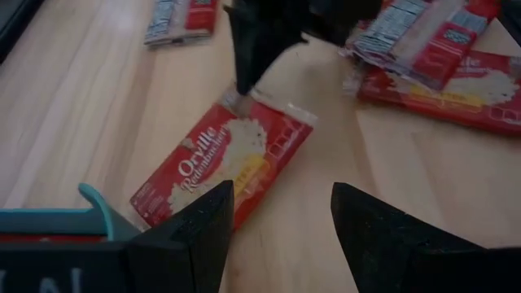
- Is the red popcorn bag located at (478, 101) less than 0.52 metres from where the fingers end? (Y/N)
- Y.
